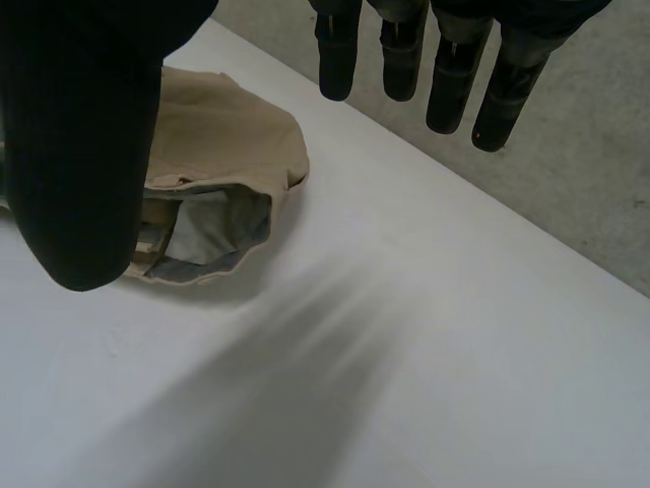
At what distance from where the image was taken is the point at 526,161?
0.633 meters

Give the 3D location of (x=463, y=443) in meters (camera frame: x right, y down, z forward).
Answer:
(0.090, 0.128, 0.251)

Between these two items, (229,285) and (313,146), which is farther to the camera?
(313,146)

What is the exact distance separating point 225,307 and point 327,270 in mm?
99

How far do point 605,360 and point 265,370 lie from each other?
0.366m

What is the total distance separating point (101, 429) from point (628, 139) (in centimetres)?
69.0

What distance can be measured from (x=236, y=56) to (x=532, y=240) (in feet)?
1.923

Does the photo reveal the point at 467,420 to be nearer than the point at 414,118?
Yes

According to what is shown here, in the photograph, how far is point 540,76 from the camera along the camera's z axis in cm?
58.7

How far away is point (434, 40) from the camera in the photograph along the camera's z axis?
0.650m

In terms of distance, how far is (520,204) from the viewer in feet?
2.157

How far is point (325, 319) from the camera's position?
28.6 centimetres

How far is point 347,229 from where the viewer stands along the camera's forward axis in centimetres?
39.1

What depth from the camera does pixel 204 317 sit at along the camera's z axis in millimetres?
244

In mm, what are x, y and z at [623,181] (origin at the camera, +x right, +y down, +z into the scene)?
(438, -86, 575)

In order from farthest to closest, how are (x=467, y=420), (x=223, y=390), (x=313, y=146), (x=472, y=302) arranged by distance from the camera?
(x=313, y=146) > (x=472, y=302) > (x=467, y=420) > (x=223, y=390)

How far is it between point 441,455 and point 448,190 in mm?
439

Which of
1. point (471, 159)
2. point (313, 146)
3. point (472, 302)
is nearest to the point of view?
point (472, 302)

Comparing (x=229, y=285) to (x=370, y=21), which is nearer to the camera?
(x=229, y=285)

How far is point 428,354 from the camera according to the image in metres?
0.300

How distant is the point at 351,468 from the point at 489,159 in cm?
58.1

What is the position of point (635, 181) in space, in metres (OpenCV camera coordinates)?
(0.450, -0.085, 0.567)

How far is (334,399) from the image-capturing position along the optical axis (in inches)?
9.38
